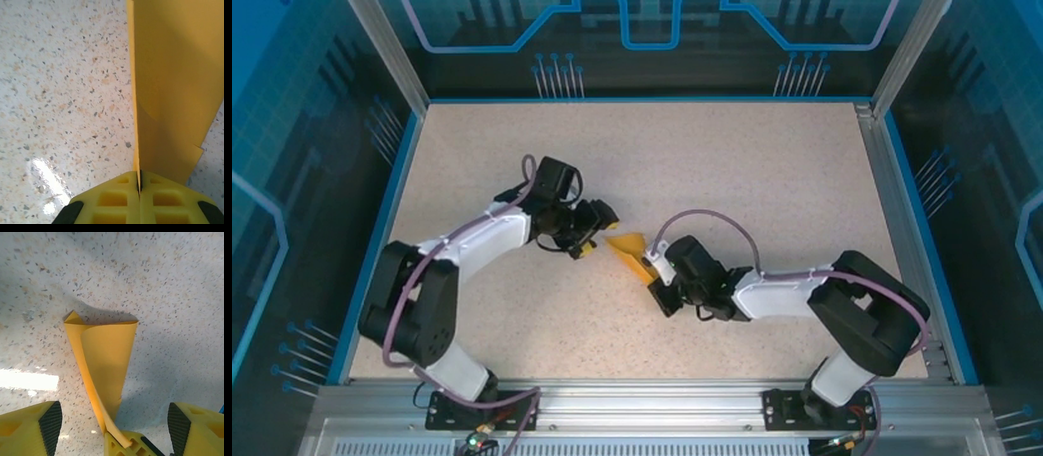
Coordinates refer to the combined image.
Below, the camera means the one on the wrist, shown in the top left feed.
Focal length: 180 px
Prompt: How far do I shift left or right to line up with the folded orange-yellow paper sheet at (183, 84)?
Response: 2.9 centimeters to the right or so.

Prompt: How far ahead of your fingertips is the folded orange-yellow paper sheet at (183, 84), counting only the way the gripper faces?
Response: About 5.0 centimeters, forward only.

